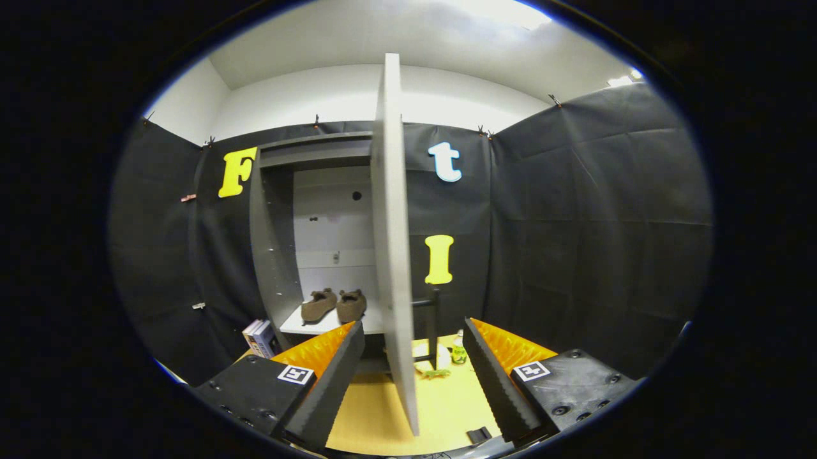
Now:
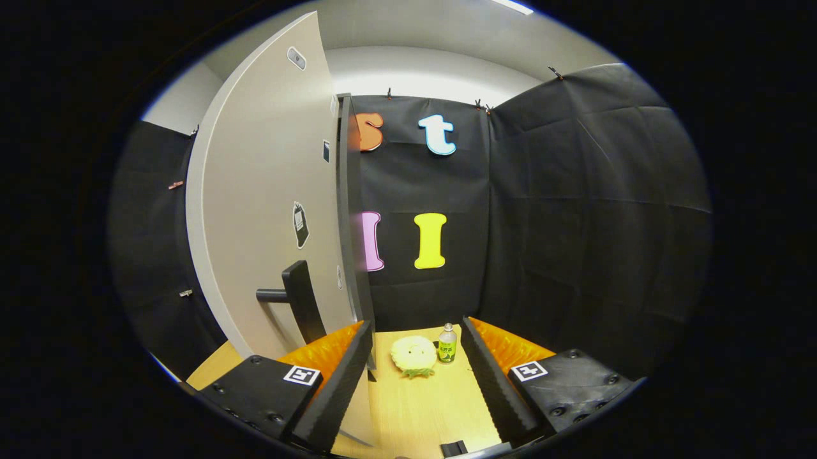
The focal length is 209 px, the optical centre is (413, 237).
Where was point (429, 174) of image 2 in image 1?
[438, 199]
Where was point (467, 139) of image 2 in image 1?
[471, 165]
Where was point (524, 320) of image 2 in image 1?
[525, 327]
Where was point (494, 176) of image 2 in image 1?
[495, 199]
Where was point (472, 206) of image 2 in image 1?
[475, 228]
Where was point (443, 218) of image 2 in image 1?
[450, 239]
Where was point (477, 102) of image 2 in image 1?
[480, 128]
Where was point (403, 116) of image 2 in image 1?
[414, 144]
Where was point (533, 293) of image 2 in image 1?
[532, 302]
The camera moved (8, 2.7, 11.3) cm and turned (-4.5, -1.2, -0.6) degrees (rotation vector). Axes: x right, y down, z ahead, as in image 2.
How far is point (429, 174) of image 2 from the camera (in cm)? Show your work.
In image 1: (438, 199)
Lens distortion: too large to triangulate
Depth: about 95.2 cm
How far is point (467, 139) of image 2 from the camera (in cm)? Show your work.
In image 1: (471, 165)
Lens distortion: too large to triangulate
Depth: about 95.5 cm
